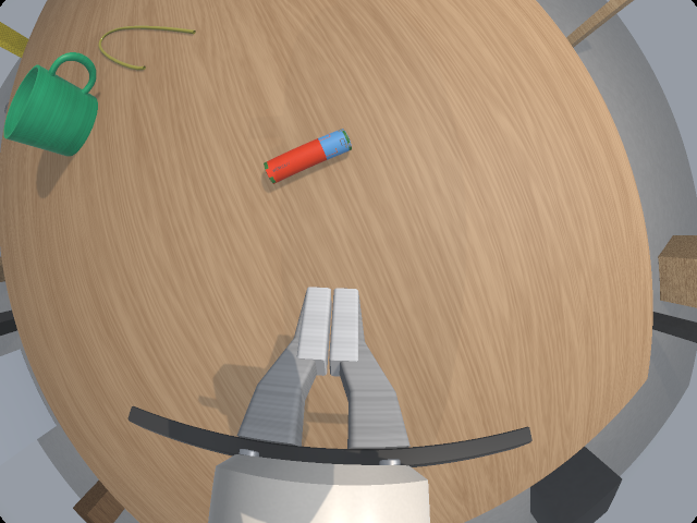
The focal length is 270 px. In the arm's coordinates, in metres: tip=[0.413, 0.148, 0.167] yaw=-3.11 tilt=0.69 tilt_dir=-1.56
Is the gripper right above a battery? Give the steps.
Battery: pixel (307, 156)
Going straight down, the gripper lands at: (337, 273)
Error right in the image ~ -0.024 m
Error up in the image ~ 0.086 m
Image right, in the arm's axes = (cos(yaw), sin(yaw)) = (cos(-3.11), sin(-3.11)) = (-1.000, -0.032)
Image up, in the arm's axes = (-sin(yaw), cos(yaw)) = (0.032, -1.000)
Move = error right * image right + error up * image up = -0.024 * (-1.000, -0.032) + 0.086 * (0.032, -1.000) = (0.027, -0.085) m
Goal = tip + move = (0.413, 0.148) + (0.027, -0.085) = (0.440, 0.063) m
Distance to move = sqrt(0.027**2 + (-0.085)**2) = 0.089 m
Lined up (within 0.02 m)? 0.089 >= 0.02, so no
